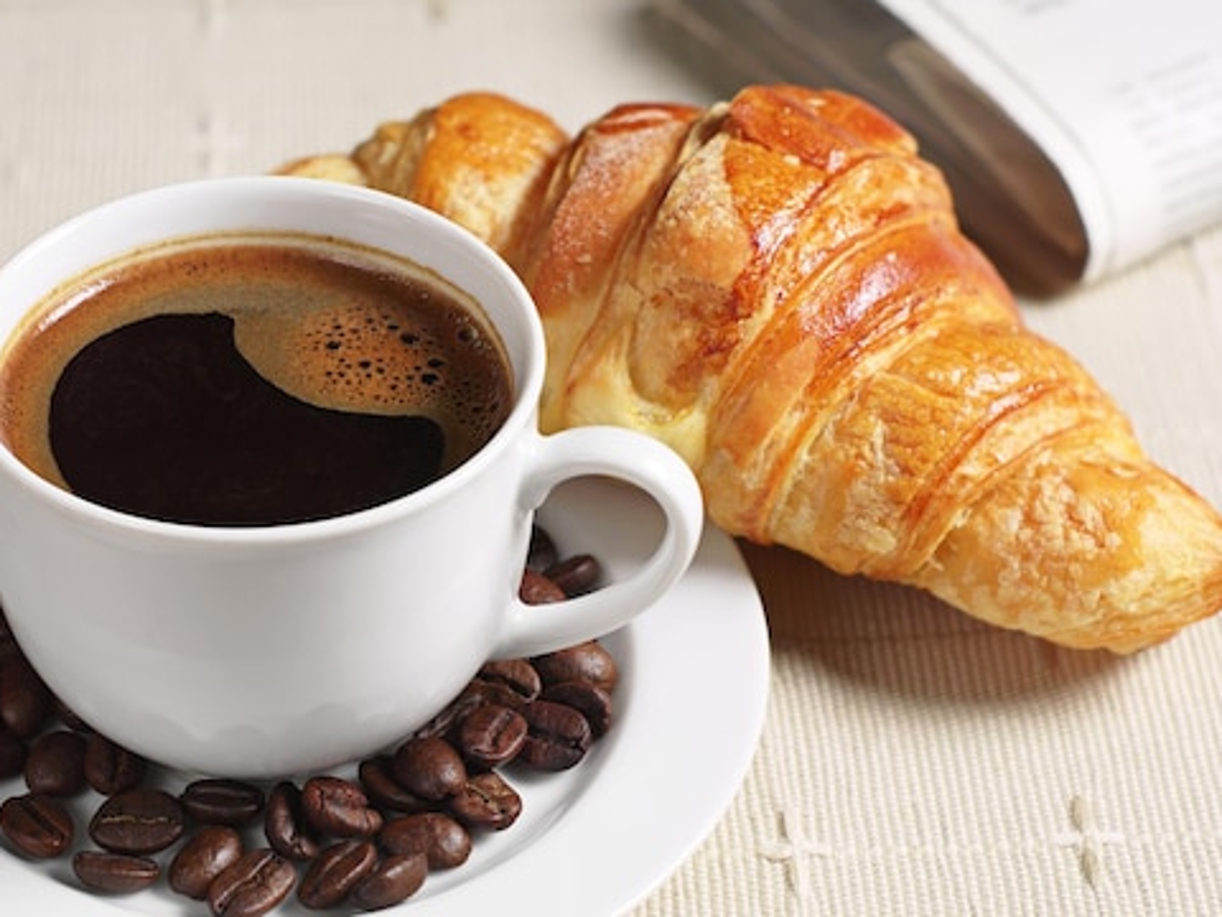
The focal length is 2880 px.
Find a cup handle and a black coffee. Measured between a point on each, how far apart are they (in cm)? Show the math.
Cup handle: pixel (637, 584), depth ≈ 40.8 cm
Black coffee: pixel (253, 383), depth ≈ 41.2 cm
Offset across the image ≈ 6.2 cm
Depth offset = 41.2 − 40.8 = 0.4 cm
Total distance = √(offset across the image² + depth offset²) = √(6.2² + 0.4²) = 6.2 cm
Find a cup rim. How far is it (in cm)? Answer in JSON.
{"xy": [240, 187], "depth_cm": 42.7}
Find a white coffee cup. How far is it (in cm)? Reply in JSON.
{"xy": [299, 587], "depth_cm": 37.8}
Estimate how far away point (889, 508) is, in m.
0.45
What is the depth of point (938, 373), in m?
0.45
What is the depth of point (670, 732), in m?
0.41
